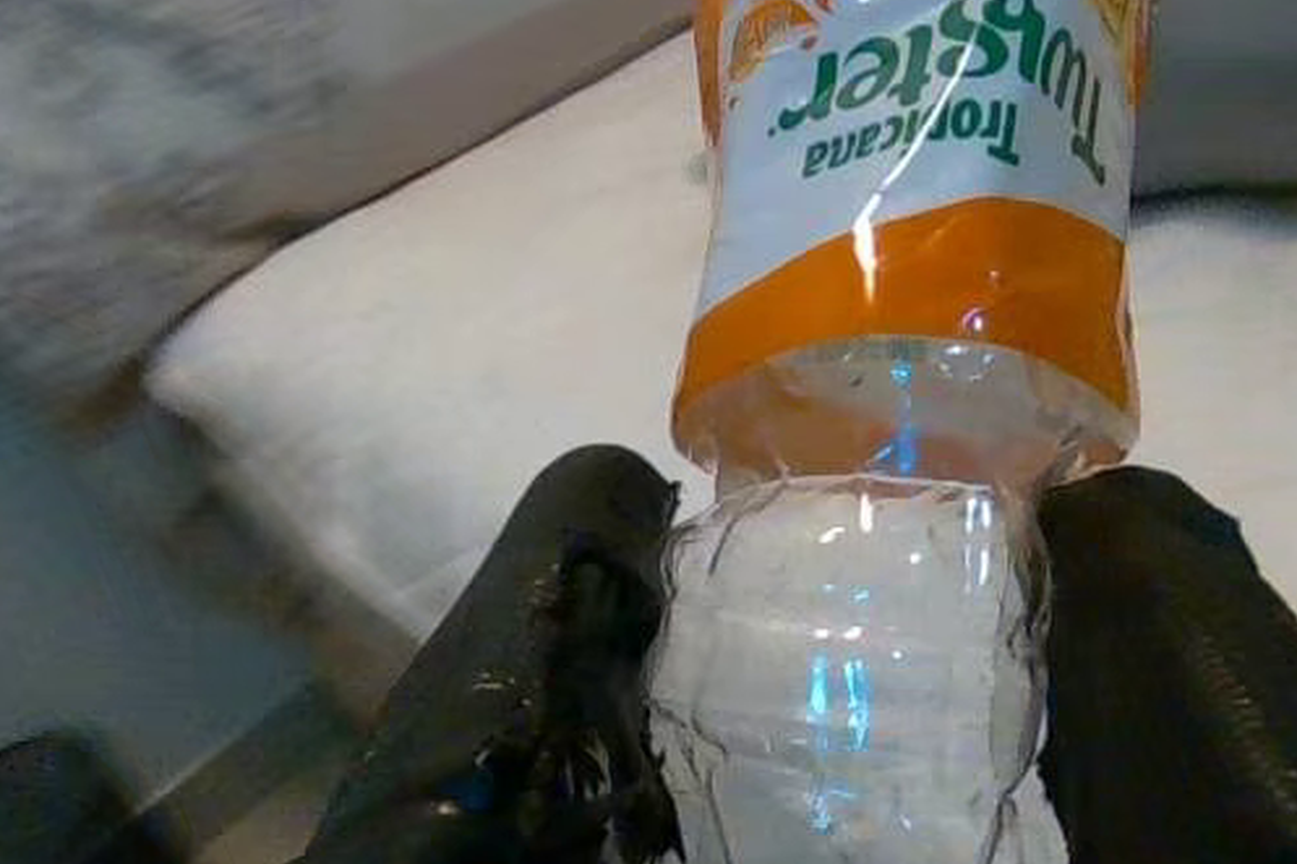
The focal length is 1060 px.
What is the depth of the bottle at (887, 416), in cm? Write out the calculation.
True size ≈ 4.1 cm
Opposite edges: (673, 407), (1134, 427)
Apparent size = √((1134 − 673)² + (427 − 407)²) = 461 px
Depth = focal length × true size ÷ apparent size = 1060 × 4.1 ÷ 461 = 9.4 cm
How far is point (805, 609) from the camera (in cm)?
8.1
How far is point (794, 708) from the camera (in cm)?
7.8
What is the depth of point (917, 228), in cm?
8.6
